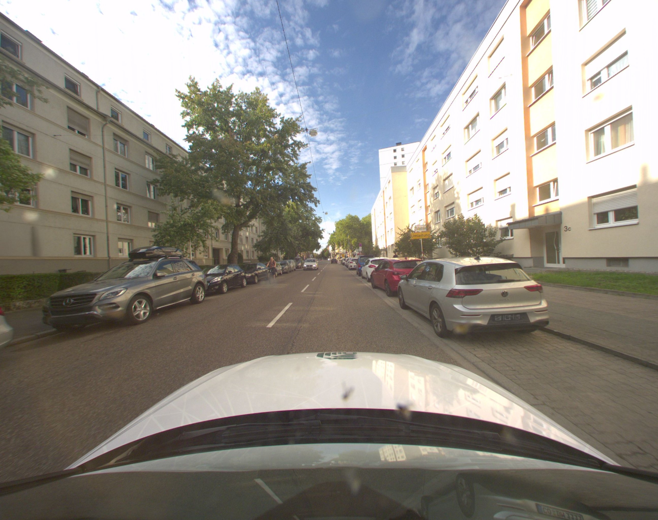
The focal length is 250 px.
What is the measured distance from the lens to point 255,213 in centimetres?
2745

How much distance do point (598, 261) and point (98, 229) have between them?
3110cm

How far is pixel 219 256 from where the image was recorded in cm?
4123

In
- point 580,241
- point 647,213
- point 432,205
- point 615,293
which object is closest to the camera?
point 615,293

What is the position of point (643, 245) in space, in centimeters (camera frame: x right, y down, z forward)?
(1072, -43, 851)

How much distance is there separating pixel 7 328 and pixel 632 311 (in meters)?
11.5

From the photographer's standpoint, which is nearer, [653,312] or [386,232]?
[653,312]

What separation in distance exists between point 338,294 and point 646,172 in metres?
11.4

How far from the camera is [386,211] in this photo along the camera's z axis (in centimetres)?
4853

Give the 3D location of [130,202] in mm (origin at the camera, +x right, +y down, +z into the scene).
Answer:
(-18739, -5136, 22745)

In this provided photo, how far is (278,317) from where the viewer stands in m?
6.61

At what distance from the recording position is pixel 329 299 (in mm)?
9369

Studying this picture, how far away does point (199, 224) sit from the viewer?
58.8 feet

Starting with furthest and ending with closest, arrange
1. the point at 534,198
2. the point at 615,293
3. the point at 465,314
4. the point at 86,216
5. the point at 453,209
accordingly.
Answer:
the point at 453,209, the point at 86,216, the point at 534,198, the point at 615,293, the point at 465,314

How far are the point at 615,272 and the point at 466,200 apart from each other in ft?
43.6

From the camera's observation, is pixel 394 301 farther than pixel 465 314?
Yes

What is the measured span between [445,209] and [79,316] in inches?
1070

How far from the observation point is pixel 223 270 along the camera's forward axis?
1447cm

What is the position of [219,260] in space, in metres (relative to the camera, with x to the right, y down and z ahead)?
(-19.05, 0.35, 41.22)

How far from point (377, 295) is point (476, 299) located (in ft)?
19.3

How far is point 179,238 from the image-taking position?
1695cm

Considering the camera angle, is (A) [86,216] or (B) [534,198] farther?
(A) [86,216]

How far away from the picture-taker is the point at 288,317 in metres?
6.66
